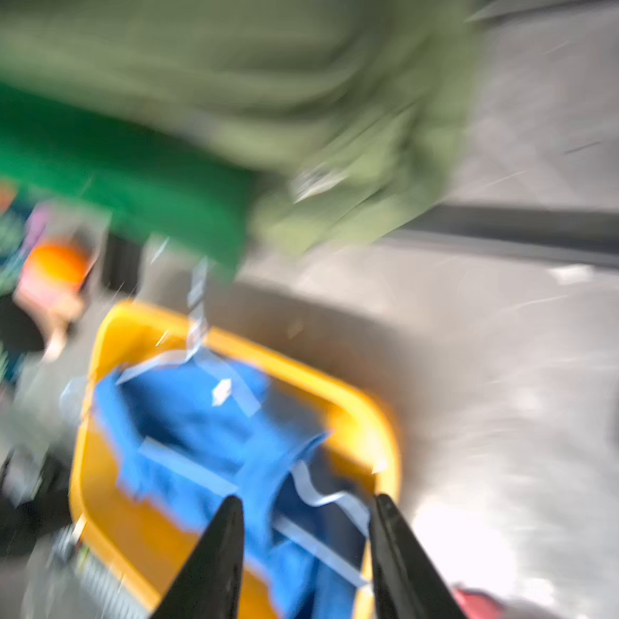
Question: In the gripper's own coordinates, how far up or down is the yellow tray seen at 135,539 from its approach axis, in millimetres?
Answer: Down by 294 mm

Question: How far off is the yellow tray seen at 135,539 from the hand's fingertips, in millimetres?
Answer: Approx. 388 mm

